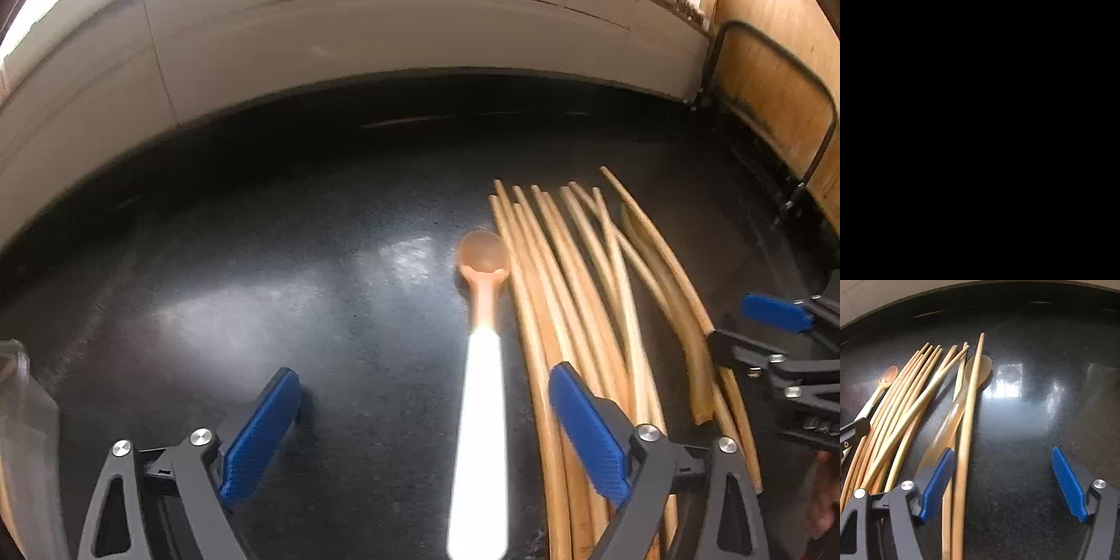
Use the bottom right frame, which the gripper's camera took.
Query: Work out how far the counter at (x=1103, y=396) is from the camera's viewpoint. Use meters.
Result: Approx. 0.138 meters
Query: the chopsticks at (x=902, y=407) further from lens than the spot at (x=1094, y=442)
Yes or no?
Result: Yes
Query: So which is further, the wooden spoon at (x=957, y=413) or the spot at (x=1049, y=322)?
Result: The spot at (x=1049, y=322)
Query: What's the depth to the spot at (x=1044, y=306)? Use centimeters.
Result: Approx. 22.2 centimeters
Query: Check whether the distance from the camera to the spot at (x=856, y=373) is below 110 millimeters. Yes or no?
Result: No
